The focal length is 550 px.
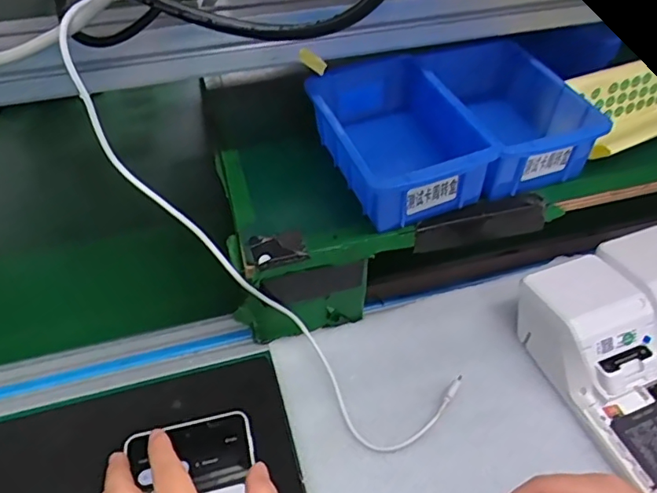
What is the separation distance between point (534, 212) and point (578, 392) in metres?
0.138

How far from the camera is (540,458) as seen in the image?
395 mm

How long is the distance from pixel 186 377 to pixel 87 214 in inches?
13.24

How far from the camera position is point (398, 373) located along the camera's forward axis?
0.440m

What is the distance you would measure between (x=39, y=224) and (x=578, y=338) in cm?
61.0

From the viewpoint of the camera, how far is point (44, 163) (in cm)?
67.8

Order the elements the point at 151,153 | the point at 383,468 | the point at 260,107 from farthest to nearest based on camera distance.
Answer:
1. the point at 151,153
2. the point at 260,107
3. the point at 383,468

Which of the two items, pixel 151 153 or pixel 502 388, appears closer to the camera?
pixel 502 388

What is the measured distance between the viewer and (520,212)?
422mm

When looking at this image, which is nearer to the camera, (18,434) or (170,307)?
(18,434)

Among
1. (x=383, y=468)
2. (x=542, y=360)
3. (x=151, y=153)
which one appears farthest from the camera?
(x=151, y=153)

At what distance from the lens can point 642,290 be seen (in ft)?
1.390

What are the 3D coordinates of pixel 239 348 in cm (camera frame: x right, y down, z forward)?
(-7.4, 8.5, 45.5)

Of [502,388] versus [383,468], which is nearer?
[383,468]

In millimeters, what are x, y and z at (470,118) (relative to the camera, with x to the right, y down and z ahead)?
(103, -93, 399)

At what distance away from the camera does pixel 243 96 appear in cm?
55.1

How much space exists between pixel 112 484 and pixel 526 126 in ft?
1.406

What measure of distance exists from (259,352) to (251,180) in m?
0.157

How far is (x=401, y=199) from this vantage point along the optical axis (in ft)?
1.222

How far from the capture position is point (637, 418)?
39.8 cm

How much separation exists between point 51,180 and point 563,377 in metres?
0.608

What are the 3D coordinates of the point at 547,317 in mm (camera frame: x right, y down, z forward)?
(164, 53, 412)

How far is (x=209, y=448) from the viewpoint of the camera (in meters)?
0.372
